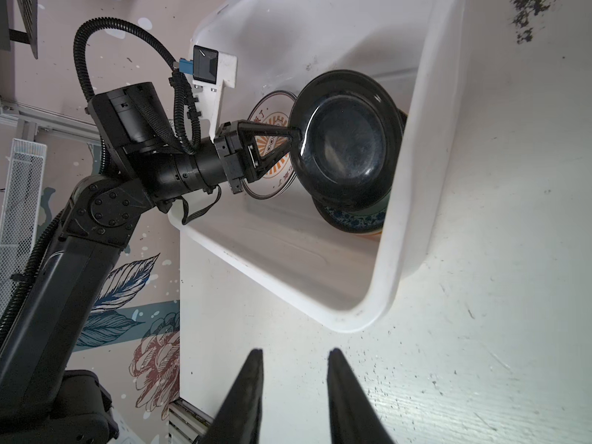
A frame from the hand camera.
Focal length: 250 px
**Question:** Distance of the teal-patterned plate seen at <352, 221> from the lens in centimetres?
**Answer:** 32.2 cm

**Question:** What is the distance between the camera and the point at <437, 103> in centimetres?
**Answer:** 16.2 cm

**Question:** The point at <176, 63>: less than 50 cm from camera? True or false?
**Answer:** true

**Question:** How much further away from here is the point at <171, 329> than the point at <384, 309> in centimetres?
**Answer:** 61.0 cm

**Question:** The point at <255, 398> vs the point at <141, 54>, which is nearer the lens?
**Answer:** the point at <255, 398>

